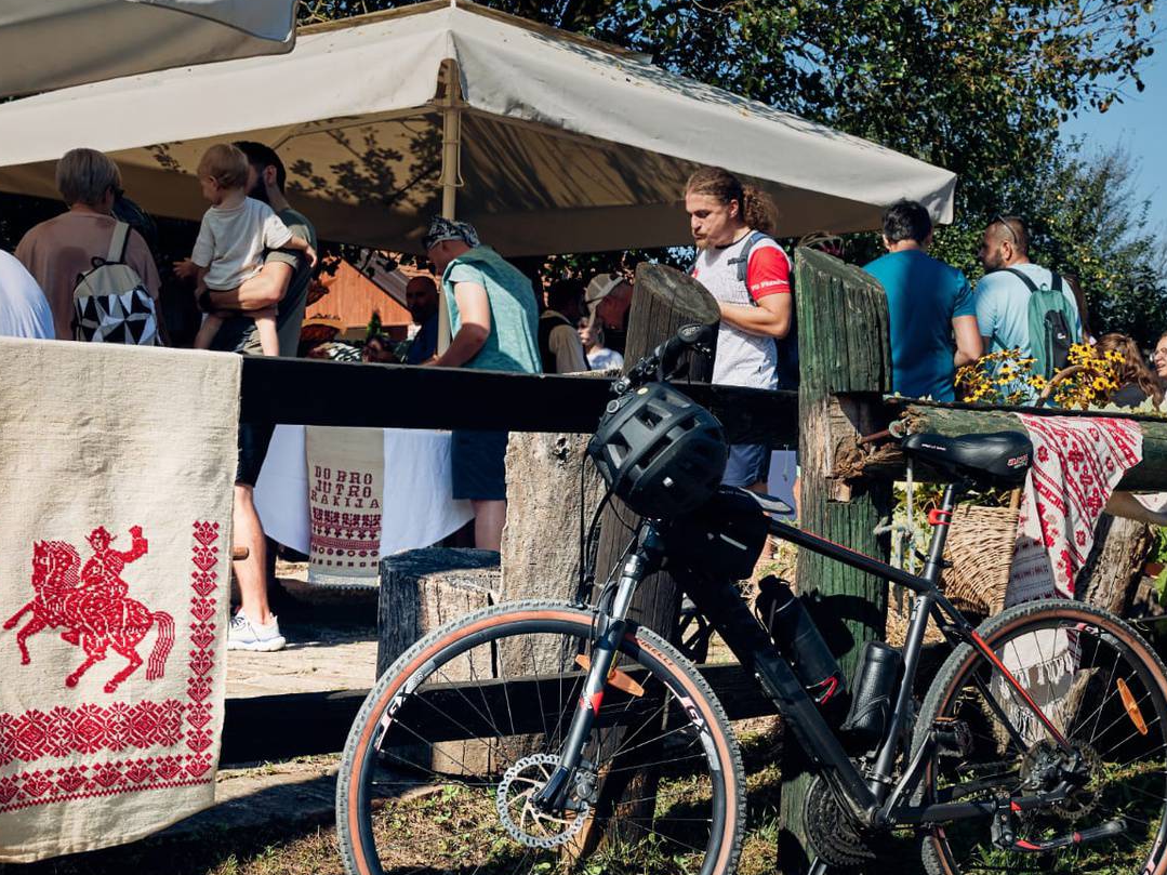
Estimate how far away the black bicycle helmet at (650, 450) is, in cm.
302.5
